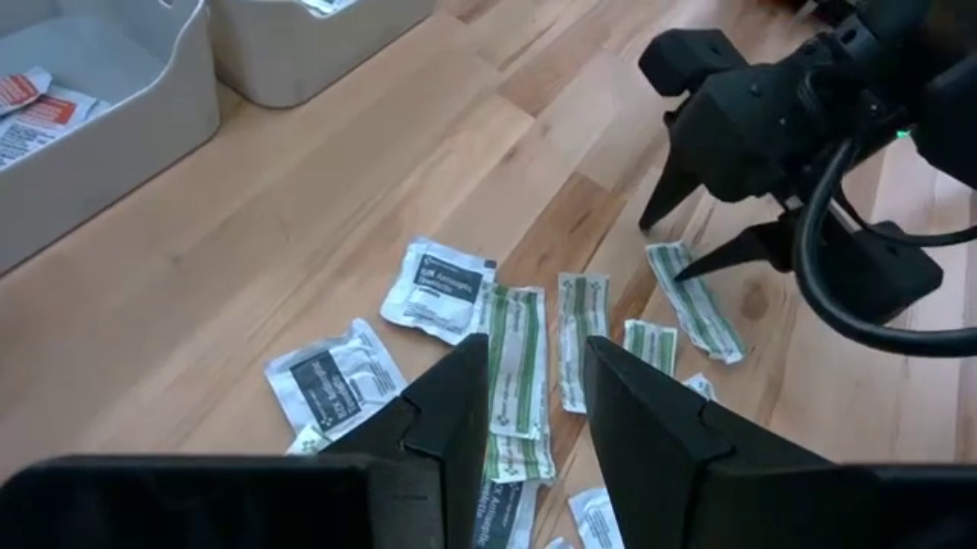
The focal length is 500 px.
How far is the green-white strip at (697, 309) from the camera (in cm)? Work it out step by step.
Physical size ≈ 8.7 cm
Opposite edges: (658, 244), (729, 363)
Size in the image = √((729 − 658)² + (363 − 244)²) = 139 px
Depth = focal length × physical size / size in the image = 500 × 8.7 / 139 = 31.3 cm
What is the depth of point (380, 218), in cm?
28.8
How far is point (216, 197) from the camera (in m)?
0.268
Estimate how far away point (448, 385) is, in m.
0.079
